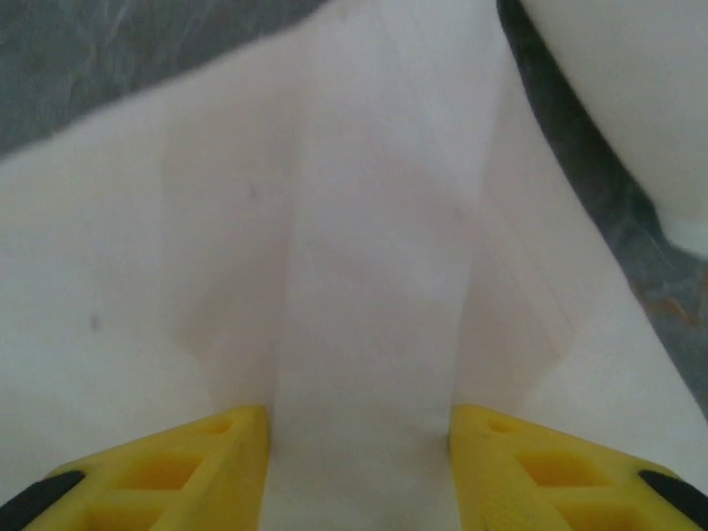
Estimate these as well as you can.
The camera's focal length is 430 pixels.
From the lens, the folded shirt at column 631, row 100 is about 0.074 meters away.
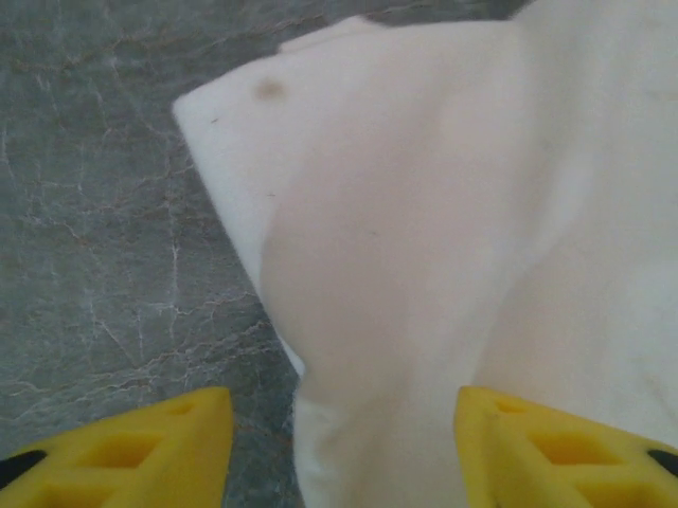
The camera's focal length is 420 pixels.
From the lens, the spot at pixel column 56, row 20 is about 0.156 meters away.
